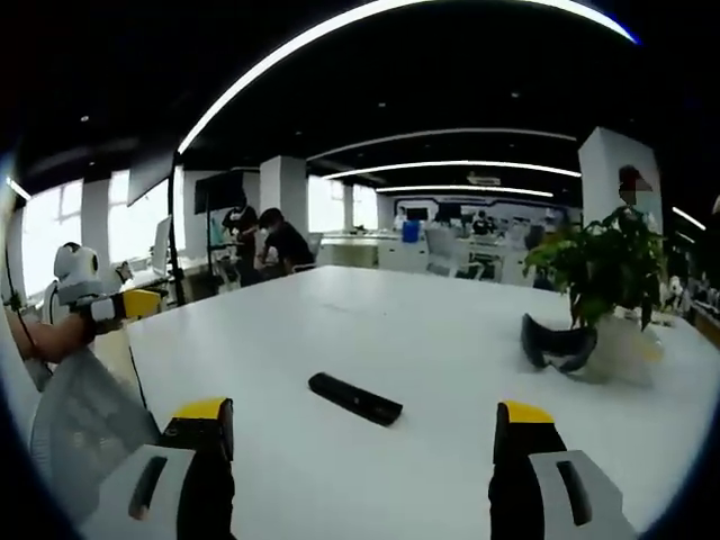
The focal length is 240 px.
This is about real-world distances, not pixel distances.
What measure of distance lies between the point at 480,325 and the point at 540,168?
192.83 inches

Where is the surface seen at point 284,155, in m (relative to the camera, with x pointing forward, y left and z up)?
(3.539, 1.350, 2.321)

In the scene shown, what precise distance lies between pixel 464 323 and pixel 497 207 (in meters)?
5.61

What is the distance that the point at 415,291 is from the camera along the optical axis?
87.3 cm

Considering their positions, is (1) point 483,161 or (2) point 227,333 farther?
(1) point 483,161

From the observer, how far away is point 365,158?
14.398 ft

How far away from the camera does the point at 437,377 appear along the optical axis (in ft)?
1.20

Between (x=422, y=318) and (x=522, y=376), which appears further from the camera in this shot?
(x=422, y=318)

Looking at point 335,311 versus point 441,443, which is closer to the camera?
point 441,443

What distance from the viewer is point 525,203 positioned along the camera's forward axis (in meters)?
4.39

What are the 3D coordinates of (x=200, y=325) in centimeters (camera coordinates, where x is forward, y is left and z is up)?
(56.6, 46.1, -10.8)

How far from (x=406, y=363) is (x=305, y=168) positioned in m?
4.45

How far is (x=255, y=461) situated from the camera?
199 mm

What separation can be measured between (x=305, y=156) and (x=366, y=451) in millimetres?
4610

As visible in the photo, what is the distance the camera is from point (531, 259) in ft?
1.49

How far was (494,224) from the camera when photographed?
4622 millimetres

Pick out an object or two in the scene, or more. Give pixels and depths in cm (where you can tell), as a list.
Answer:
- potted plant (602, 270)
- remote control (354, 397): 30.8 cm

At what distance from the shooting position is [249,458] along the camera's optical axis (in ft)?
0.66
